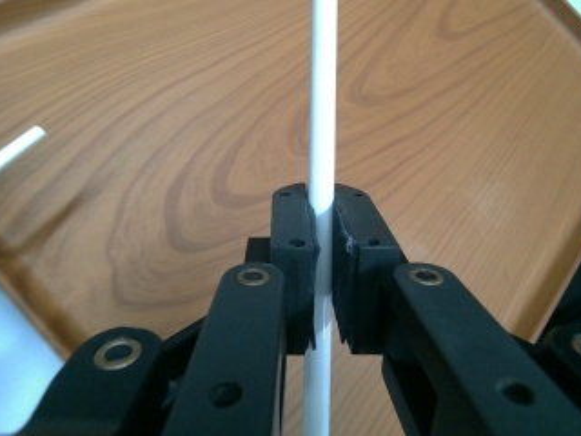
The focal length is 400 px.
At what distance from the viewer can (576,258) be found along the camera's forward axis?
208 millimetres

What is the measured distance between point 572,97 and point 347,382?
25.4cm

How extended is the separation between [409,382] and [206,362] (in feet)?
0.133

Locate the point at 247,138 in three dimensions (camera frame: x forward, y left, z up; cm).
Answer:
(18.4, 2.0, 3.7)

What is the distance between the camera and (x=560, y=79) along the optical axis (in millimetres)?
273

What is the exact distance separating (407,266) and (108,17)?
7.22 inches

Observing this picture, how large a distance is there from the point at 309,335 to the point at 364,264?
0.068 feet

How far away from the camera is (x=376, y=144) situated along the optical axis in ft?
0.673

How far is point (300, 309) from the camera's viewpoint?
0.278 feet

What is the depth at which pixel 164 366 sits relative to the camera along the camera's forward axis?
6.3 cm

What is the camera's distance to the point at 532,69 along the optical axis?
0.266m

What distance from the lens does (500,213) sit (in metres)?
0.217

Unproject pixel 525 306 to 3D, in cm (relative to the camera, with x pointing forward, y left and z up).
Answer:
(20.0, -12.0, -4.5)

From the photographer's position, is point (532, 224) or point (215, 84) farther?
point (532, 224)

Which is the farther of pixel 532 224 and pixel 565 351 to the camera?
pixel 532 224

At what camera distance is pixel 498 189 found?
222 millimetres

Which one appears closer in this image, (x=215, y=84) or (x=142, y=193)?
(x=142, y=193)
